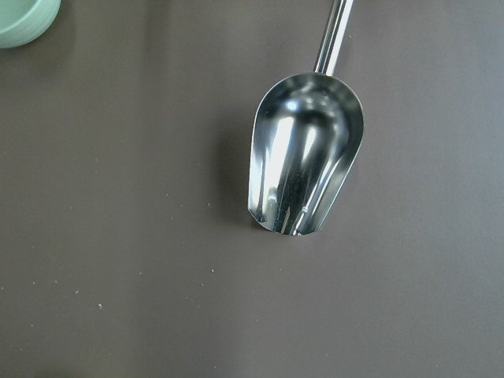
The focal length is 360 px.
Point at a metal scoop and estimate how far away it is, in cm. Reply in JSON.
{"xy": [305, 153], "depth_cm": 33.8}
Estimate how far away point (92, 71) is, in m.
0.39
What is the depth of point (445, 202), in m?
0.35
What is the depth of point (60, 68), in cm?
39.1
